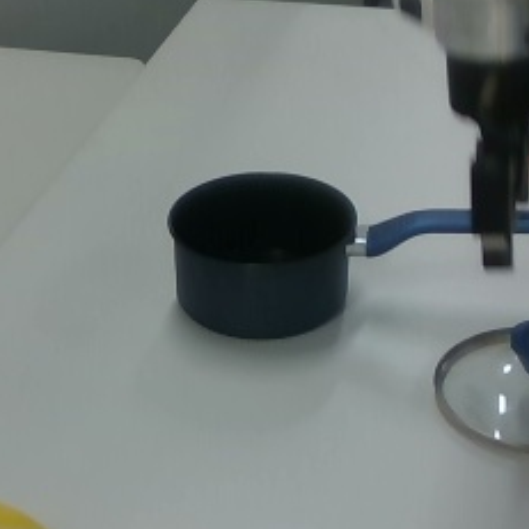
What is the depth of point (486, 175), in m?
0.968
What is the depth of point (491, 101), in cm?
96.6
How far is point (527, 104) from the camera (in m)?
0.966
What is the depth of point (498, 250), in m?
1.018
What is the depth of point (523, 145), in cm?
99.9
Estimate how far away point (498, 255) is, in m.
1.020
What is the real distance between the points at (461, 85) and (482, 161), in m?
0.055
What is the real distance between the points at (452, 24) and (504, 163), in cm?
10.2
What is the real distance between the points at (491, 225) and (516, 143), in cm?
6.6
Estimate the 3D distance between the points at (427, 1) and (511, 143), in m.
0.116
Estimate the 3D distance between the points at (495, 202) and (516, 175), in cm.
3.9
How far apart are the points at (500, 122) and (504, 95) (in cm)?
2.1
